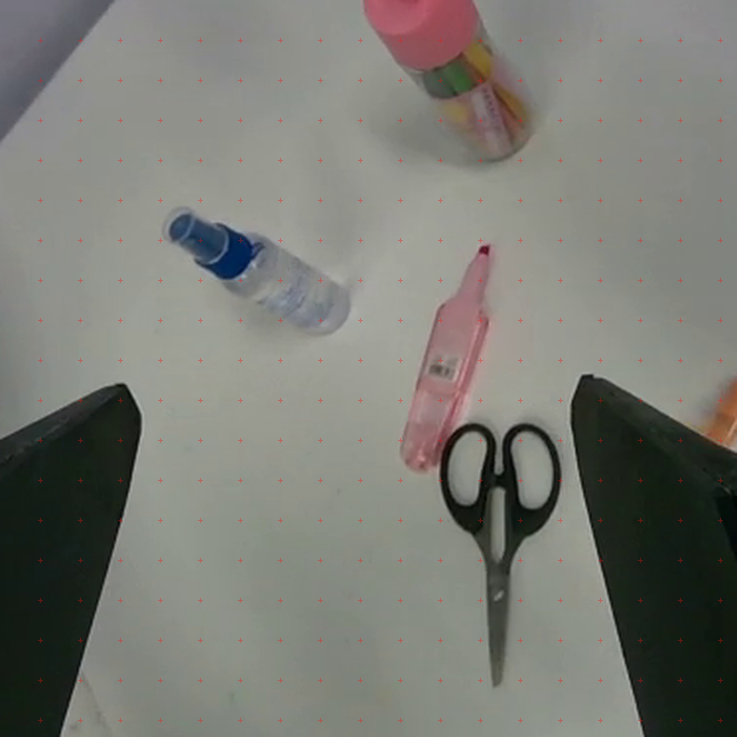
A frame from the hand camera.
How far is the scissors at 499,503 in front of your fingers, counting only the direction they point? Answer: about 3.1 inches
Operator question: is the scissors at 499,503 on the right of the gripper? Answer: yes
